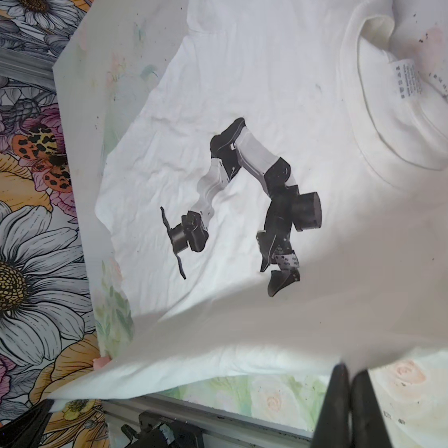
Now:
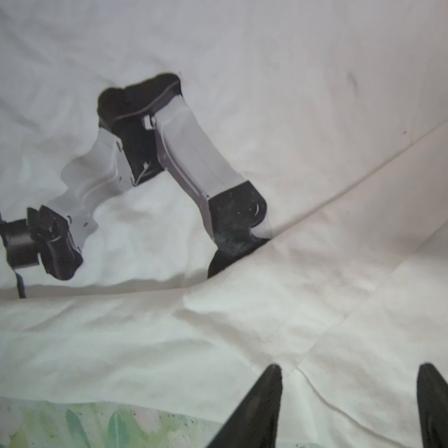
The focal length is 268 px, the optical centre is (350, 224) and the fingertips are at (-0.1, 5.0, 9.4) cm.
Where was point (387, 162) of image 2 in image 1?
[337, 119]
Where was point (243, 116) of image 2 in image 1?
[274, 124]
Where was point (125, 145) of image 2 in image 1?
[223, 161]
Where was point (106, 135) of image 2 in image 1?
[214, 160]
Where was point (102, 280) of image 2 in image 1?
[216, 242]
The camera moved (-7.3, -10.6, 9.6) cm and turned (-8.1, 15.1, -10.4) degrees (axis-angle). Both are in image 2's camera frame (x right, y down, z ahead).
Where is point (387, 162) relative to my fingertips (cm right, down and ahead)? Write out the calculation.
Same point in image 1: (337, 119)
Lens distortion: small, but non-square pixels can throw off triangulation
Depth ≈ 14.0 cm
Right of the camera ≈ 1.9 cm
Down from the camera ≈ -3.0 cm
From the fingertips = (right, down, depth) - fingertips = (1.9, -3.0, 14.0) - (-0.1, 5.0, 9.4) = (2.0, -8.0, 4.6) cm
Would closing now pinch that exact spot? no
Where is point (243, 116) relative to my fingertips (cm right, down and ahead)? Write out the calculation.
Same point in image 1: (274, 124)
Lens distortion: small, but non-square pixels can throw off triangulation
Depth ≈ 15.9 cm
Right of the camera ≈ -6.3 cm
Down from the camera ≈ -6.0 cm
From the fingertips = (right, down, depth) - fingertips = (-6.3, -6.0, 15.9) - (-0.1, 5.0, 9.4) = (-6.2, -11.0, 6.5) cm
Would closing now pinch that exact spot? no
